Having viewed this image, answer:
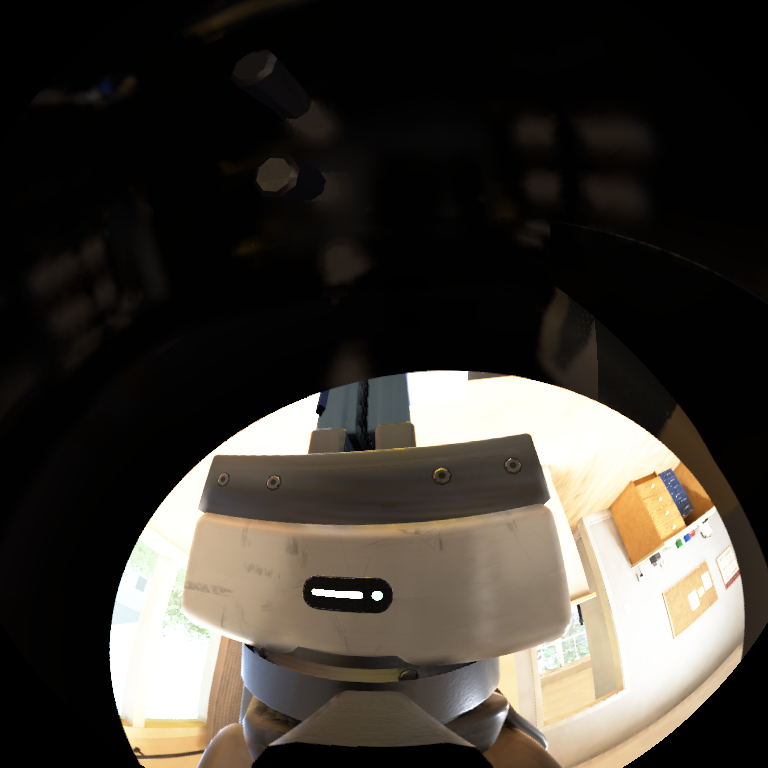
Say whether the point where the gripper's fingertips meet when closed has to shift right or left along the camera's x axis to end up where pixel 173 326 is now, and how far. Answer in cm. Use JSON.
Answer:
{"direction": "left", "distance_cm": 3.8}

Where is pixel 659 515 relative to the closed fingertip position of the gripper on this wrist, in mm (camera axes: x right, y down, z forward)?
(2556, 1228, 1236)

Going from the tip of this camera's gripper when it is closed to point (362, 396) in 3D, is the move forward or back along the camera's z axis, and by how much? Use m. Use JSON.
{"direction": "back", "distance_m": 0.032}

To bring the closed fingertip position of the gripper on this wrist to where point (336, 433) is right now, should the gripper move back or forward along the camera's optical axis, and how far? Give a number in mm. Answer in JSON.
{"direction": "back", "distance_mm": 51}

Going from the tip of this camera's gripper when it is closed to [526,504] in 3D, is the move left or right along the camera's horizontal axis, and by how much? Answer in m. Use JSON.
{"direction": "right", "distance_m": 0.037}

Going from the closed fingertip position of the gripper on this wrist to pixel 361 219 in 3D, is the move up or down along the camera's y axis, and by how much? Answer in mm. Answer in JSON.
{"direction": "up", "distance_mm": 17}

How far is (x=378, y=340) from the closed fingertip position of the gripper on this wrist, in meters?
0.106

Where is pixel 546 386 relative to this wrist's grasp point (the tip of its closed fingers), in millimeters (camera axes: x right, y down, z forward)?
(164, 12, 103)

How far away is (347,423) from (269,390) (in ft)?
0.213

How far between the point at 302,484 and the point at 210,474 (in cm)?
3.2

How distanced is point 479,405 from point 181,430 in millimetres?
256

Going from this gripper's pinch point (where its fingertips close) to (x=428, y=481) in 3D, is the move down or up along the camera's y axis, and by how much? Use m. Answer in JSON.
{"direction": "down", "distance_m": 0.033}

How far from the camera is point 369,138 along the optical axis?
3.1cm

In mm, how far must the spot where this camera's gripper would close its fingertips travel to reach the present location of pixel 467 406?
149

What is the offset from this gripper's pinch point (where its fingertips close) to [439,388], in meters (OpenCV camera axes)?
(0.034, 0.012, 0.012)

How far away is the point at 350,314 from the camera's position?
0.105 feet

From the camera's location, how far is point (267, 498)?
0.203ft

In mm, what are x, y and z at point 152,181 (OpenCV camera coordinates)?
(-47, -41, 30)

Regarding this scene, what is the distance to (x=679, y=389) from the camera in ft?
0.036

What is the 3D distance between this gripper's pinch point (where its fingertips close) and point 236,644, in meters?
1.846
